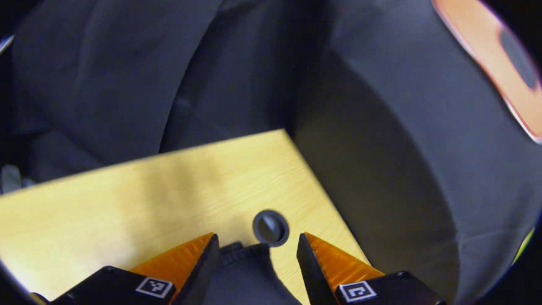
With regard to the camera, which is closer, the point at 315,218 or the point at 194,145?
the point at 315,218

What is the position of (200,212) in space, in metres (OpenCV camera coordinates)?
(-0.075, 0.072, 0.193)

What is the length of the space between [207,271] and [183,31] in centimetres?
41.5

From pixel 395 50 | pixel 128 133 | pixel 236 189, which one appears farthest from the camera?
pixel 128 133

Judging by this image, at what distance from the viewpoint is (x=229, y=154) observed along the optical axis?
26.2 cm

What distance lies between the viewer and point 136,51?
29.4 centimetres

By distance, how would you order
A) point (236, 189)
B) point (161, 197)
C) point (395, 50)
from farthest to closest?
point (236, 189) → point (161, 197) → point (395, 50)

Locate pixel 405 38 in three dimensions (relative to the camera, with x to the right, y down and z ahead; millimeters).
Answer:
(126, -122, 123)

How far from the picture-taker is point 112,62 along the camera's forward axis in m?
0.296

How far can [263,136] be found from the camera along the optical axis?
1.060 feet

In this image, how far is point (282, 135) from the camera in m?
0.351

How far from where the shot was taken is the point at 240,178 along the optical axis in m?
0.250

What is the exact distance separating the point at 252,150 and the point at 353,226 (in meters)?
0.211

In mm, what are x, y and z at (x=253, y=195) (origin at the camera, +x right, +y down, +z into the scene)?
(-21, 62, 244)

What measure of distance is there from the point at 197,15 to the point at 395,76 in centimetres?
34.2

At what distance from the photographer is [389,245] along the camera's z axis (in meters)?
0.216

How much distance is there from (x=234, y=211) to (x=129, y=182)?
12.3 centimetres

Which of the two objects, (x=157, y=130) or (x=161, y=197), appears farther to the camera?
(x=157, y=130)

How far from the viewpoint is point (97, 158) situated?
516mm

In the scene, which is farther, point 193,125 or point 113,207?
point 193,125

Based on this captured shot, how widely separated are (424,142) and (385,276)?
0.140 m

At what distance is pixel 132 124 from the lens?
445mm
